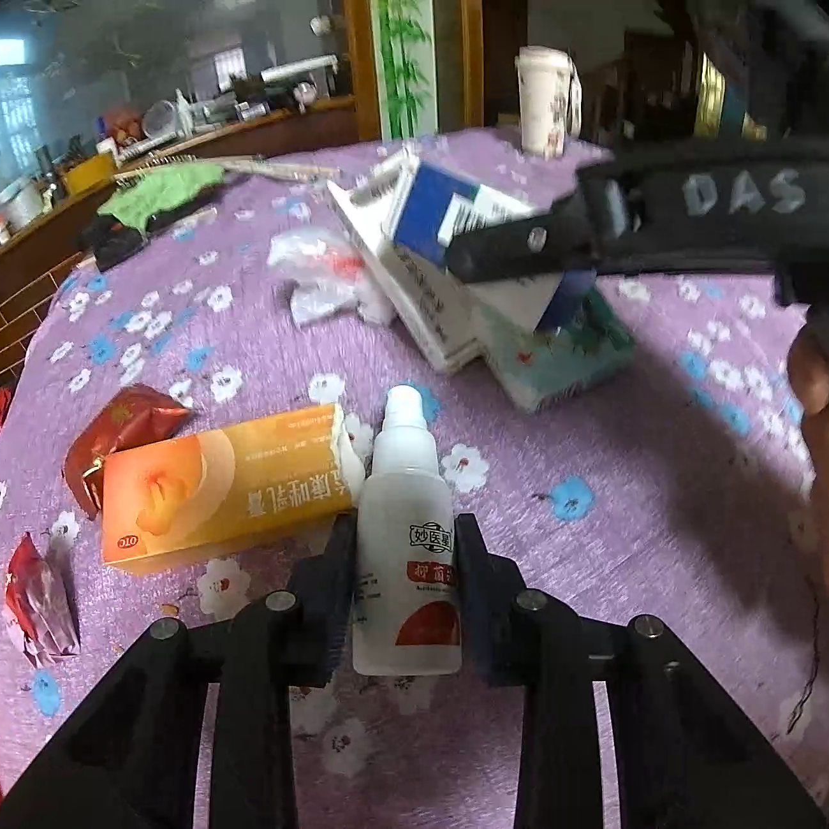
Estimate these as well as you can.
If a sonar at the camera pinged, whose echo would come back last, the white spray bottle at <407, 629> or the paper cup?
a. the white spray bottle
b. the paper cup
b.
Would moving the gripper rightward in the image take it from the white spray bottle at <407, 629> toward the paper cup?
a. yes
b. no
a.
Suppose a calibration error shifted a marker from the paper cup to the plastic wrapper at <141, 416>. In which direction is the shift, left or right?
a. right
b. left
b.
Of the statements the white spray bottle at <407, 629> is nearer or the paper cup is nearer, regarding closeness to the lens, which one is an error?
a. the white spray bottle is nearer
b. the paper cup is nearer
b.
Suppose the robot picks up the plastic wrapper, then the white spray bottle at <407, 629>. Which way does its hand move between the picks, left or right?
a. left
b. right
b.
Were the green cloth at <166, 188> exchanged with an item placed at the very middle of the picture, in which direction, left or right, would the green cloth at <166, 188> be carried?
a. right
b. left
a.
